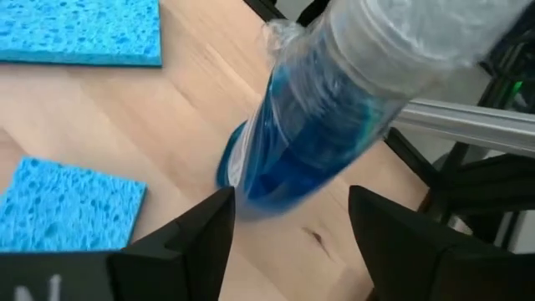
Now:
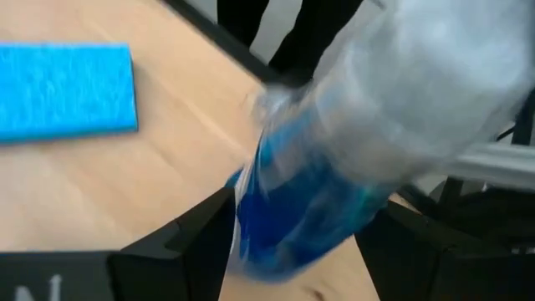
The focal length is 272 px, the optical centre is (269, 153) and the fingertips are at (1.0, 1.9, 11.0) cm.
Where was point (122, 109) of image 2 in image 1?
[148, 46]
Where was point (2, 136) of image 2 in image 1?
[38, 56]
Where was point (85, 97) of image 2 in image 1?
[115, 29]
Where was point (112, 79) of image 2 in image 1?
[140, 14]
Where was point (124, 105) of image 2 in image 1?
[151, 43]
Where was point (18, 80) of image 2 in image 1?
[53, 4]
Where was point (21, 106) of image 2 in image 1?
[55, 29]
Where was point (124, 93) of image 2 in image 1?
[151, 30]
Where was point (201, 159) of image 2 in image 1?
[217, 101]
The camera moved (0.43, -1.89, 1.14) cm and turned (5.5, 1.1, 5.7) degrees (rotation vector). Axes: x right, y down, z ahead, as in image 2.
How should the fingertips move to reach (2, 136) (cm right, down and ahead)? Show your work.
In image 1: (38, 56)
Lens distortion: small
With the camera's turn undone = (38, 56) rotated by (-5.5, -1.1, -5.7) degrees = (28, 106)
Parallax in y = 106 - 136 = -30 px
Pixels from centre = 106 - 153 = -47 px
Depth = (focal length * move down - pixels from centre * move ahead) / parallax = (272 * (-1.89) - (-47) * 1.14) / (-30) = (-514.08 - (-53.58)) / (-30) = -460.5 / (-30) = 15.3 cm
Right of the camera ≈ -15.2 cm
Down from the camera ≈ -0.9 cm
From the fingertips = (right, down, depth) - fingertips = (-15.2, -0.9, 15.3) - (1.0, 1.9, 11.0) = (-16.2, -2.8, 4.3) cm
Between the fingers? no
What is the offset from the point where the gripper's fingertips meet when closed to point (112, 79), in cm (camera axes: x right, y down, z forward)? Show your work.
In image 1: (140, 14)
Lens distortion: small
With the camera's turn undone = (140, 14) rotated by (-5.5, -1.1, -5.7) degrees = (127, 57)
Parallax in y = 57 - 79 = -22 px
Pixels from centre = 57 - 153 = -96 px
Depth = (focal length * move down - pixels from centre * move ahead) / parallax = (272 * (-1.89) - (-96) * 1.14) / (-22) = (-514.08 - (-109.44)) / (-22) = -404.64 / (-22) = 18.4 cm
Right of the camera ≈ -10.8 cm
Down from the camera ≈ -5.1 cm
From the fingertips = (right, down, depth) - fingertips = (-10.8, -5.1, 18.4) - (1.0, 1.9, 11.0) = (-11.8, -7.0, 7.4) cm
Between the fingers? no
